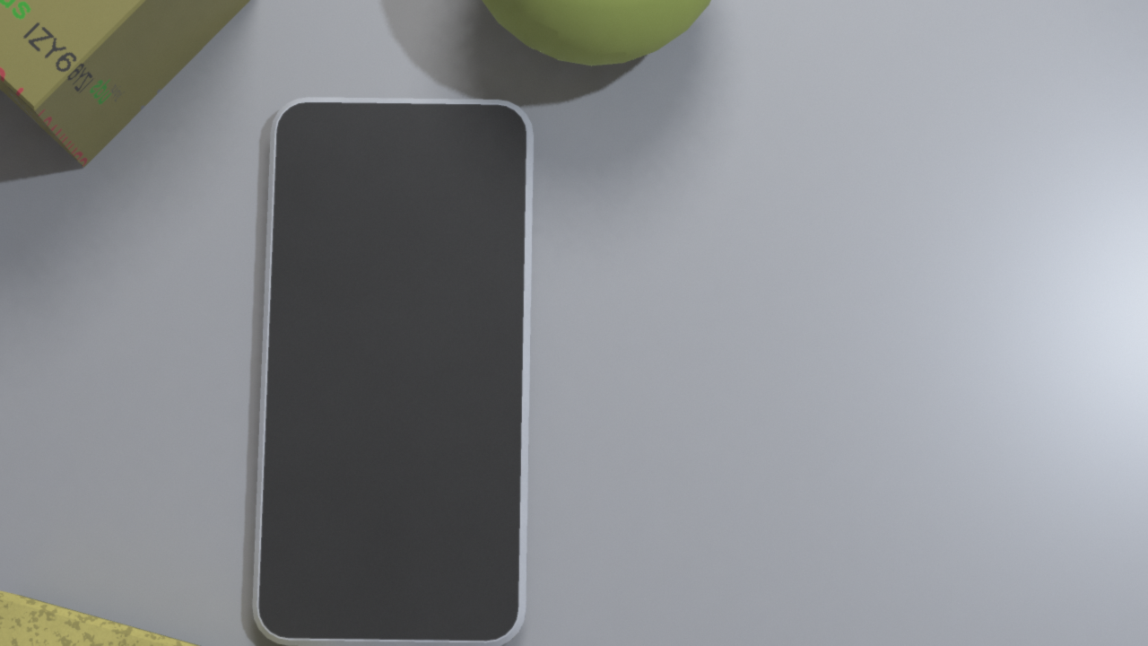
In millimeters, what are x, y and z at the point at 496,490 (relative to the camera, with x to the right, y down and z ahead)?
(-22, 48, 629)

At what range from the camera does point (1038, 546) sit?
0.64 metres

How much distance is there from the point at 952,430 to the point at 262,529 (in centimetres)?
20.1

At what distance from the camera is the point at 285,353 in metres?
0.64

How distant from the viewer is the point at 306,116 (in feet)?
2.13

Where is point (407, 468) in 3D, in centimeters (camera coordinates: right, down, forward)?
(-4.8, 4.2, 63.0)

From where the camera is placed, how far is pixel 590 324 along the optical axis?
64.6 cm

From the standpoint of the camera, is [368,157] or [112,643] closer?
[112,643]

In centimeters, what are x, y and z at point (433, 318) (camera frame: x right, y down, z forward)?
(-4.1, -0.1, 63.8)

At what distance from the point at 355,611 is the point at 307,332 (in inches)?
3.21

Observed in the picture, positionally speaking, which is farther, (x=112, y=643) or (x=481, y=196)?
(x=481, y=196)

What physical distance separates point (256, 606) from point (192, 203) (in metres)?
0.12

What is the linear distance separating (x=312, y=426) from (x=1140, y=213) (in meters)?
0.25

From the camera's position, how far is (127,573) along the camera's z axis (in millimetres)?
633

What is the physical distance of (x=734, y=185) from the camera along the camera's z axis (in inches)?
25.73

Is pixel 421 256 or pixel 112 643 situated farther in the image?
pixel 421 256

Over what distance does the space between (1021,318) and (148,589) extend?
0.872ft

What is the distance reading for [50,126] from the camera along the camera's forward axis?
0.61 meters

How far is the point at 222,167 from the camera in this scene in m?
0.65

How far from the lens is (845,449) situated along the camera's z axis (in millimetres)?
640

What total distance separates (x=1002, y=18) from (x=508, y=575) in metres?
0.22
